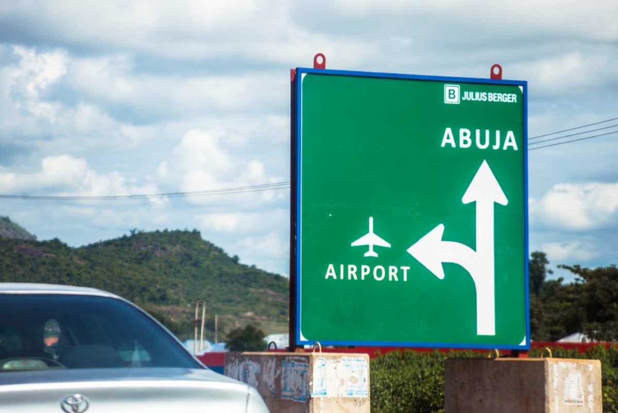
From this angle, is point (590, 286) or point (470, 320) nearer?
point (470, 320)

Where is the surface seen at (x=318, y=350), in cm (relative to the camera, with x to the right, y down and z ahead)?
(7, 114, 665)

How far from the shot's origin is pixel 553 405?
20.9 ft

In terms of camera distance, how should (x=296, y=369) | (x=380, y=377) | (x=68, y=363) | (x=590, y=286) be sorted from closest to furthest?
(x=68, y=363) → (x=296, y=369) → (x=380, y=377) → (x=590, y=286)

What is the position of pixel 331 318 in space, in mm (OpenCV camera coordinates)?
(178, 887, 6711)

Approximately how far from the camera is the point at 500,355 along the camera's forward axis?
23.7ft

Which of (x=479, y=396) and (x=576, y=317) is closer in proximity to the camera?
(x=479, y=396)

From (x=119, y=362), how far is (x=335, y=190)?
3.54 metres

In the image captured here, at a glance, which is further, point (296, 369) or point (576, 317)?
point (576, 317)

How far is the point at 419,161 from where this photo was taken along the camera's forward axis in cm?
706

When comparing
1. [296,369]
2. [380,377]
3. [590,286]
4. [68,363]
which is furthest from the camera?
[590,286]

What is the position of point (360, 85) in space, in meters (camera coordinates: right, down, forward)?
(0.43, -1.01, 7.02)

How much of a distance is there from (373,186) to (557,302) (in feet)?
178

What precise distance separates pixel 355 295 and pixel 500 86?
221 cm

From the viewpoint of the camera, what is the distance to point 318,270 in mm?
6727

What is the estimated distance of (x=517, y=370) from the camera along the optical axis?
6.73 m

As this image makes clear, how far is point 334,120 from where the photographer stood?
6.93 meters

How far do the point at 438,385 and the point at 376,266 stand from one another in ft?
18.3

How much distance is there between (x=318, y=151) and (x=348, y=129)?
0.33 meters

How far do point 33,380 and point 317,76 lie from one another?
4.54m

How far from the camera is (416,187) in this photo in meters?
7.02

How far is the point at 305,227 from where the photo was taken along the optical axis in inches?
266

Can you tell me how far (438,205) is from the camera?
23.1ft
